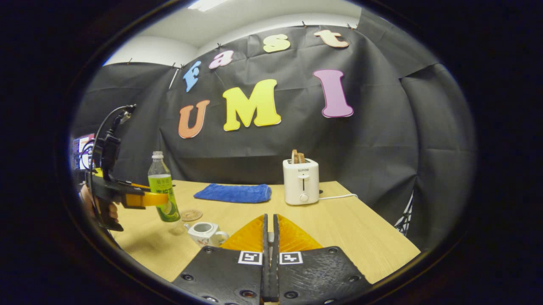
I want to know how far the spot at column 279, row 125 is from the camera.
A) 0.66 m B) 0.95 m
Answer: A
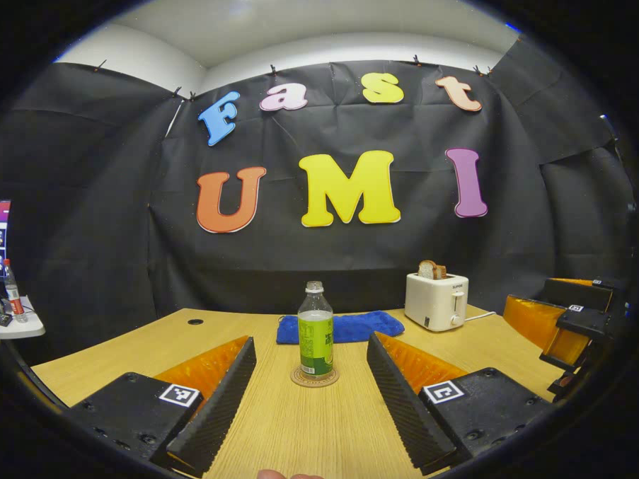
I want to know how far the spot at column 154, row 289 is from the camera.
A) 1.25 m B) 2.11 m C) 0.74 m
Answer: C
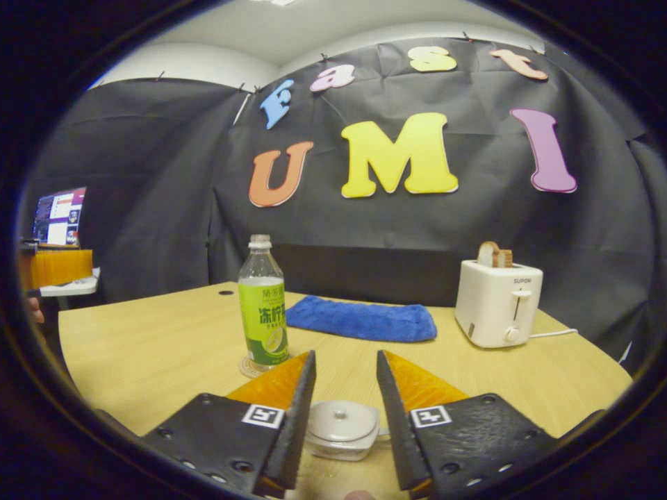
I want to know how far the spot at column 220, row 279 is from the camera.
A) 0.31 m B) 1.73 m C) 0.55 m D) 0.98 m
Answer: D
